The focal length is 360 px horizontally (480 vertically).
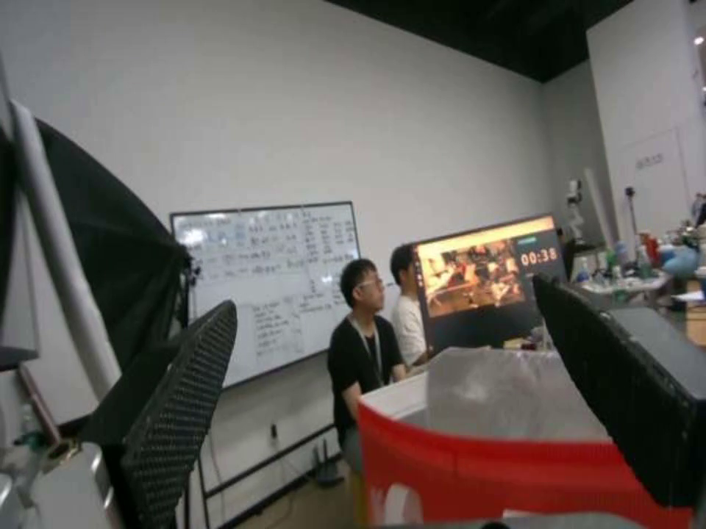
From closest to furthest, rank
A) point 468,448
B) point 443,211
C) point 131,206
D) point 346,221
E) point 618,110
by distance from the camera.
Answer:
point 468,448
point 131,206
point 346,221
point 443,211
point 618,110

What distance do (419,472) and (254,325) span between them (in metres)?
2.381

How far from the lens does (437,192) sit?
4108mm

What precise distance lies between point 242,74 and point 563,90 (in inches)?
199.53

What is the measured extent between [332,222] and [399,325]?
3.485ft

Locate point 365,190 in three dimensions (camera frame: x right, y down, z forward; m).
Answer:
(0.131, -0.567, 3.466)

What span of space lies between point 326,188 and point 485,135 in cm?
273.3

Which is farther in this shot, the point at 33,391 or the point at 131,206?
the point at 33,391

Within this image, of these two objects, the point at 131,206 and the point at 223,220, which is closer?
the point at 131,206

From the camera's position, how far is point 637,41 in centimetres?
464.2

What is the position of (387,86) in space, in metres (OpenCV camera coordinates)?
(0.392, -1.478, 3.854)

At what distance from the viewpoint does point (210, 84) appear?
2.709 meters

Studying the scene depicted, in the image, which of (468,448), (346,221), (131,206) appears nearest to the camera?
(468,448)

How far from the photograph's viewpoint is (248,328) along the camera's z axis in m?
2.518

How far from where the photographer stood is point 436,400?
485 millimetres

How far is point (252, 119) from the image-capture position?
2874mm

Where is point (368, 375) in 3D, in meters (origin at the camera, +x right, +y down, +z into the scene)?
(0.093, 0.432, 1.944)

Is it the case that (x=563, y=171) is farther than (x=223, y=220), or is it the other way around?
(x=563, y=171)

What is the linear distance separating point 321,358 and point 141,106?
195.6cm

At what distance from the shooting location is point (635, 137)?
15.520ft

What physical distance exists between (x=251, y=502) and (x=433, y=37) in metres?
4.266

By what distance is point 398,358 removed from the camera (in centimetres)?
218.6

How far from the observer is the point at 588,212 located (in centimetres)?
515.4
